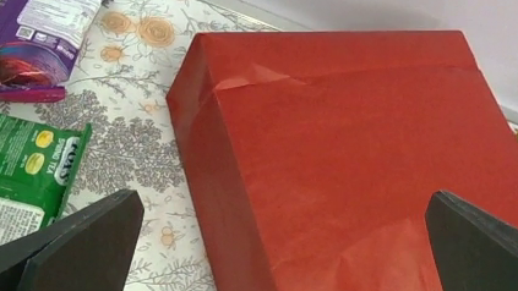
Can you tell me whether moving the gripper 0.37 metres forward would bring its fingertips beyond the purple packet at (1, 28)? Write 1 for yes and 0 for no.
1

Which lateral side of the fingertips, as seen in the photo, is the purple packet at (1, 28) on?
left

